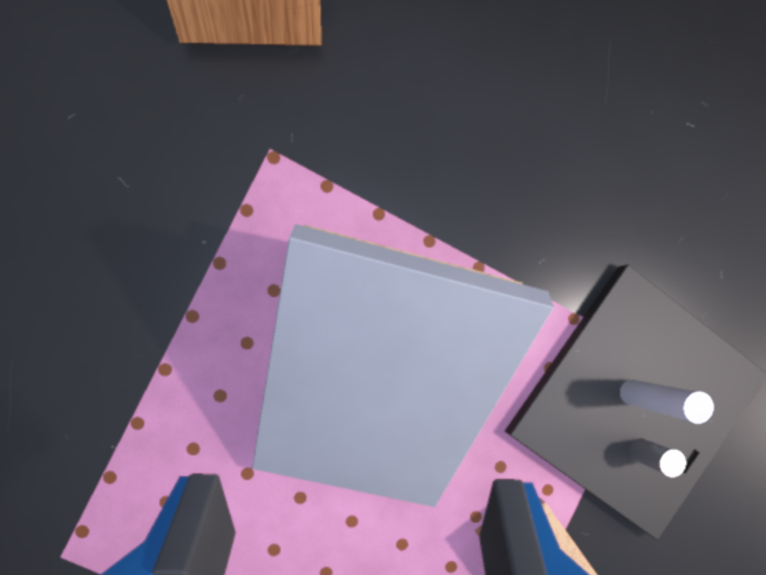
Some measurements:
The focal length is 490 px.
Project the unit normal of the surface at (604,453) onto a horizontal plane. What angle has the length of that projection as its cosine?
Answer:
about 90 degrees
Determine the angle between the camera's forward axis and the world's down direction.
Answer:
about 7 degrees
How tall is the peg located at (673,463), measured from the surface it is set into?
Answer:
about 2.8 centimetres
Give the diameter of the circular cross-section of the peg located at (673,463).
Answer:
about 1.5 centimetres
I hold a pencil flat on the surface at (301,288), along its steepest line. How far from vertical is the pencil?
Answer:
about 53 degrees
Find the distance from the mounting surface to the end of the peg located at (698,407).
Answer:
about 5.3 centimetres
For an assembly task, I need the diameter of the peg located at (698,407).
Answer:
about 1.5 centimetres
